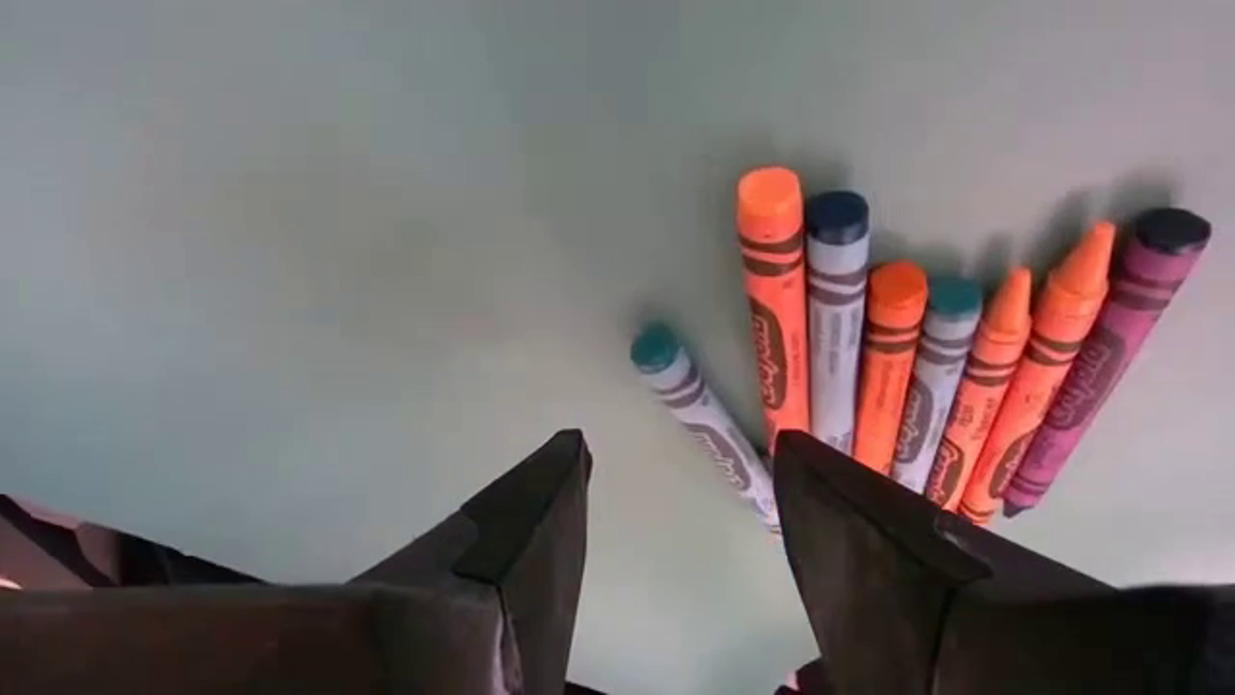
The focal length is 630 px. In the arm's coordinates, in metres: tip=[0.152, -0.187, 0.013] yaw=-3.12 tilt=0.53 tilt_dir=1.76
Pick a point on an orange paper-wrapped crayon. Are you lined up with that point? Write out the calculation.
Orange paper-wrapped crayon: pixel (782, 365)
Where the gripper would land: (665, 370)
Error right in the picture ≈ 0.023 m
Error up in the picture ≈ -0.001 m
Picture right, in the arm's axes = (cos(yaw), sin(yaw)) = (cos(-3.12), sin(-3.12)) = (-1.000, -0.022)
Picture up, in the arm's axes = (-sin(yaw), cos(yaw)) = (0.022, -1.000)
Move = error right × picture right + error up × picture up = 0.023 × (-1.000, -0.022) + (-0.001) × (0.022, -1.000) = (-0.023, 0.000) m
Target = tip + move = (0.152, -0.187) + (-0.023, 0.000) = (0.129, -0.187) m
Distance to move = √((-0.023)² + 0.000²) = 0.023 m
Lined up (within 0.02 m)? 0.023 ≥ 0.02, so no
